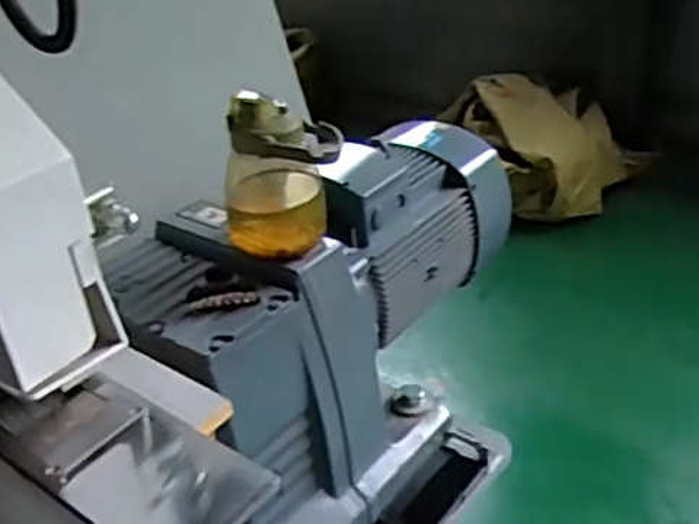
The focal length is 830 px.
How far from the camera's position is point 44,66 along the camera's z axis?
3.080 feet

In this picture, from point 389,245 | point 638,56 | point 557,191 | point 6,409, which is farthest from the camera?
point 638,56

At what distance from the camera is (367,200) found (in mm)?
1084

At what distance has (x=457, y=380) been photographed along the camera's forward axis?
7.339ft

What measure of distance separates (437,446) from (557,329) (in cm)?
107.6

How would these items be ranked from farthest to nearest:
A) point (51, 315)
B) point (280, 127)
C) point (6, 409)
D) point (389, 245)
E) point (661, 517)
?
point (661, 517)
point (389, 245)
point (280, 127)
point (6, 409)
point (51, 315)

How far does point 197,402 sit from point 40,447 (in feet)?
0.53

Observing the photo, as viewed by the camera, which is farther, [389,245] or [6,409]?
[389,245]

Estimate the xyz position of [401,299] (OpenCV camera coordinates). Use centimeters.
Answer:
(7.0, 5.1, 113.2)

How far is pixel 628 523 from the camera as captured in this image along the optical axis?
66.09 inches

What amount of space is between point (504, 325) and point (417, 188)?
3.966ft

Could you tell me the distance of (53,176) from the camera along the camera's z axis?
700mm

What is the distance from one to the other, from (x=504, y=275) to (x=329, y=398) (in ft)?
4.65

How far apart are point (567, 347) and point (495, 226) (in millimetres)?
927

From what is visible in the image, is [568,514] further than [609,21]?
No

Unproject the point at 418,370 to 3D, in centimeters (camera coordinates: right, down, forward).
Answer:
(18.4, 29.0, 221.9)

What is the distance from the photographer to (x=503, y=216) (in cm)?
127.8

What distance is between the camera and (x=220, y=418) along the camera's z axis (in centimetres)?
79.1

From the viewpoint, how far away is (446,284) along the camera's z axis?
120.7 cm

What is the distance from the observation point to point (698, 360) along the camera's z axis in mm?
2064

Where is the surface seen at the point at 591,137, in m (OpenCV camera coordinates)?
(0.737, -0.379, 2.543)

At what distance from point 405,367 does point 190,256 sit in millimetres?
1279

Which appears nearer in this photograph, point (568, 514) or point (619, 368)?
point (568, 514)
